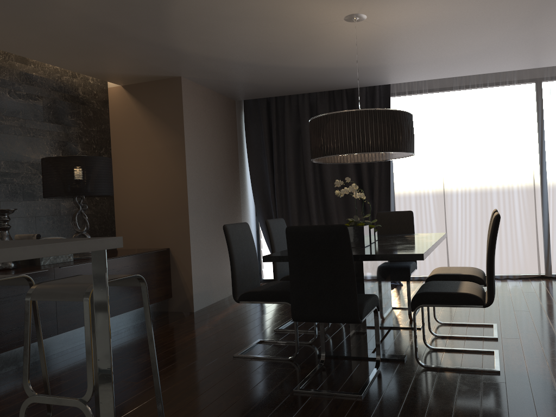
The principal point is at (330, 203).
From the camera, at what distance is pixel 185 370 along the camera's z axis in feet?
10.6

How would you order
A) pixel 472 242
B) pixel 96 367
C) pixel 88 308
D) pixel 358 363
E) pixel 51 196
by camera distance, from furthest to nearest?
pixel 472 242 → pixel 51 196 → pixel 358 363 → pixel 96 367 → pixel 88 308

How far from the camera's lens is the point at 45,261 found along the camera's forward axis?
4005mm

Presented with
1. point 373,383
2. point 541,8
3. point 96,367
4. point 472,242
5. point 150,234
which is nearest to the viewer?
point 96,367

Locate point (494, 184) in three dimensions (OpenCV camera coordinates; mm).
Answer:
(2076, -238, 6031)

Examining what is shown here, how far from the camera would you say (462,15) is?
3.75 meters

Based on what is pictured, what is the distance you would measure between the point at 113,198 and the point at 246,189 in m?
1.76

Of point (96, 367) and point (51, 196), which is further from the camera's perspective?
point (51, 196)

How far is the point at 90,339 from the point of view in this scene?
1.93 metres

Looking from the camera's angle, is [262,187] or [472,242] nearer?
[472,242]

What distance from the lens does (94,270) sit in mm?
1808

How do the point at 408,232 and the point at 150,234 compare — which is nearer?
the point at 408,232

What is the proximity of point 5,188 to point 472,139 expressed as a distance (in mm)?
5067

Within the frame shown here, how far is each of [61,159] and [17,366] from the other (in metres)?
1.74

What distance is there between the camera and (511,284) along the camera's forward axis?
5658 millimetres

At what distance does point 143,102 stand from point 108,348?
13.0ft

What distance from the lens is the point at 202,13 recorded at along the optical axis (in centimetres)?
346

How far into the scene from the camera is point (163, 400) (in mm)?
2745

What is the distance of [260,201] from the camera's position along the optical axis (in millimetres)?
6625

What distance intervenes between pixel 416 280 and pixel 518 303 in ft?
5.75

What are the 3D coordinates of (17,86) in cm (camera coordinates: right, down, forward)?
(-283, -106, 431)

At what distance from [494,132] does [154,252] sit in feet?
14.0

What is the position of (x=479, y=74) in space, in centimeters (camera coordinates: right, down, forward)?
(175, -152, 561)
